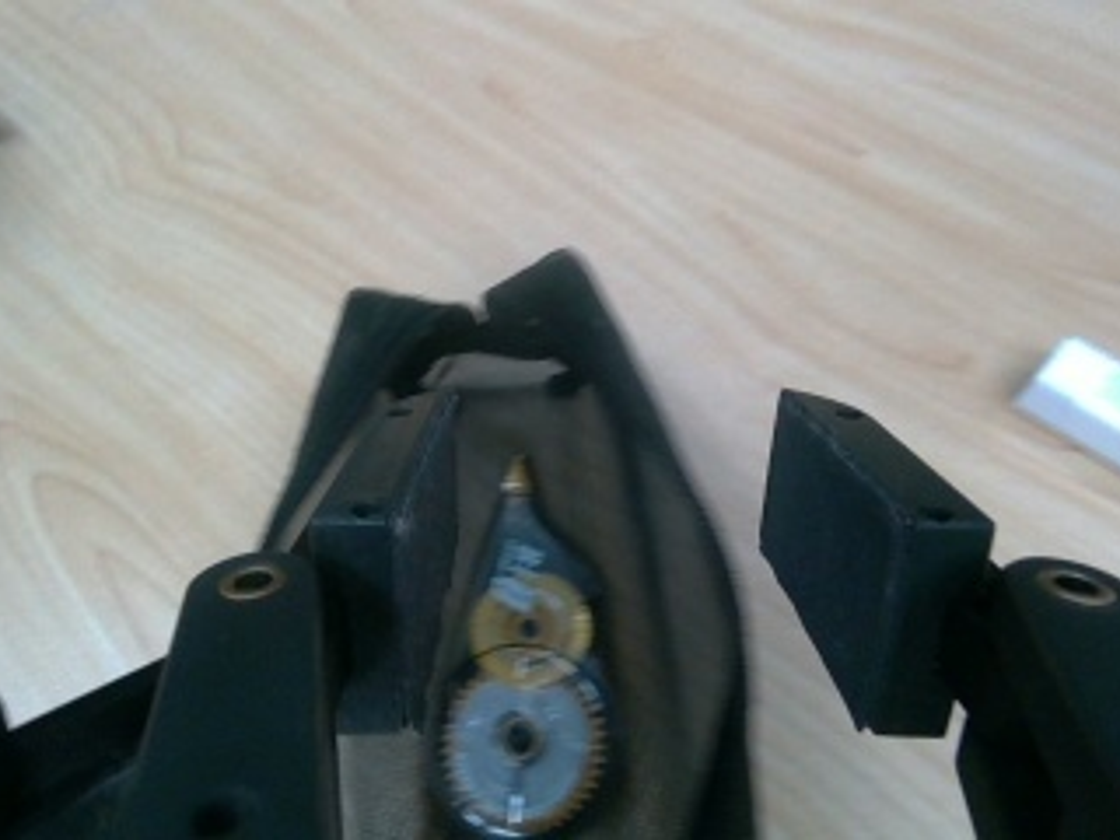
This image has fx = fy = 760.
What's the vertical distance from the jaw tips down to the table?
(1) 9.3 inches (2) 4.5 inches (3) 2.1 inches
2
